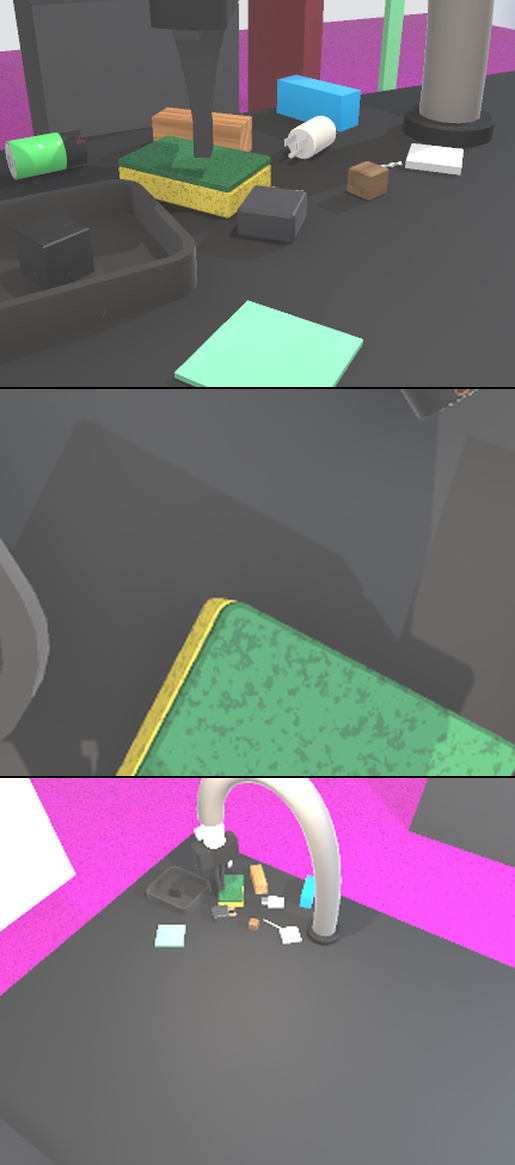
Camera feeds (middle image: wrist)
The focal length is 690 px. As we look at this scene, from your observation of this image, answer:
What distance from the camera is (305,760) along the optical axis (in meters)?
0.14

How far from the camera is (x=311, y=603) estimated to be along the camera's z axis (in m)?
0.17

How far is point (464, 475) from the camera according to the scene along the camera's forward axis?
172 millimetres

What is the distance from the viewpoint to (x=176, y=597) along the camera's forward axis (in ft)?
0.52

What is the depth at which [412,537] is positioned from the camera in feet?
0.56

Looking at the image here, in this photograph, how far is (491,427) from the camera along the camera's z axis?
0.17 meters
